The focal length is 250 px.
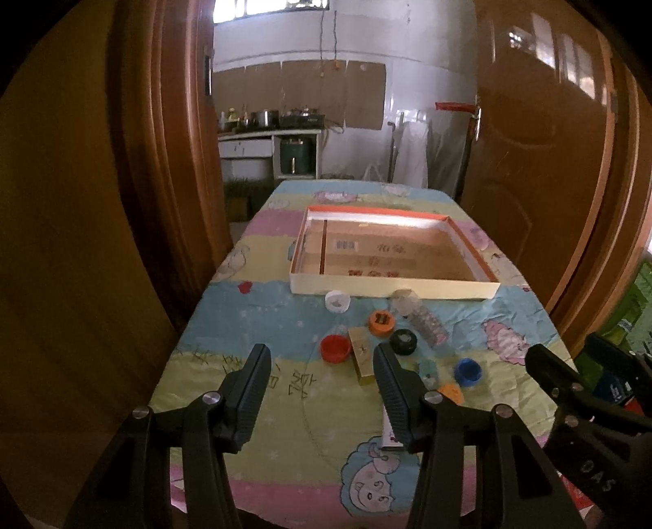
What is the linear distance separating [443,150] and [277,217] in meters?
1.588

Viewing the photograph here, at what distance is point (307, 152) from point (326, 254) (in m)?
1.603

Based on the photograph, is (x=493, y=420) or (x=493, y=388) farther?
(x=493, y=388)

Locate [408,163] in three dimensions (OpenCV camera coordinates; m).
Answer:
(0.547, -0.769, 1.397)

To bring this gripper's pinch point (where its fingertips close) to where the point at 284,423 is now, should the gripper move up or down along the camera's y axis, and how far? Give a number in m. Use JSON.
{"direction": "down", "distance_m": 0.086}

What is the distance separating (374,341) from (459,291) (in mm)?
145

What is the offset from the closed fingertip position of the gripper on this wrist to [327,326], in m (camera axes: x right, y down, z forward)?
(0.006, 0.013, 0.150)

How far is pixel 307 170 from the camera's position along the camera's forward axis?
176.4cm

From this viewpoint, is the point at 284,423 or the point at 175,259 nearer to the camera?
the point at 284,423

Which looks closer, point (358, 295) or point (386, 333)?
point (386, 333)

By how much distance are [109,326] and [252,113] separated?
1.961 m

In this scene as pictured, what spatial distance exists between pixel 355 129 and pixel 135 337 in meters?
2.238

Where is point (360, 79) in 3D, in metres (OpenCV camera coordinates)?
(0.314, -1.743, 1.580)

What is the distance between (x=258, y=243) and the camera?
0.419 m

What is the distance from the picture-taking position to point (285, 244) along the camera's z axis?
0.420 m

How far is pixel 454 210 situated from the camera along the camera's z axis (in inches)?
23.57

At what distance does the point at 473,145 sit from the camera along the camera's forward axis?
93.1cm

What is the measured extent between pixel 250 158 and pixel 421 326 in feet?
6.715

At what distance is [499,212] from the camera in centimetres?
77.7

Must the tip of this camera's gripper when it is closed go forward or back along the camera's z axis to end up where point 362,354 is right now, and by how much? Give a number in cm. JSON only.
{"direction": "forward", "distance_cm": 10.4}

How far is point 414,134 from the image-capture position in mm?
1268

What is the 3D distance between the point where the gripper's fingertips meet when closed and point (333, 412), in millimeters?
106

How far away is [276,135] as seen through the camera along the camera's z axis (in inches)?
60.40

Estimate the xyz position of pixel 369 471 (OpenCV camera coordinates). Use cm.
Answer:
(3.7, 15.1, 15.7)

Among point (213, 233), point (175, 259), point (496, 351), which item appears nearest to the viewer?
point (496, 351)

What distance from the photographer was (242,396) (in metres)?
0.079

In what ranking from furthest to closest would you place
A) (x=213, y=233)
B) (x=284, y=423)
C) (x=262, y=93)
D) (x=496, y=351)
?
(x=262, y=93) → (x=213, y=233) → (x=496, y=351) → (x=284, y=423)
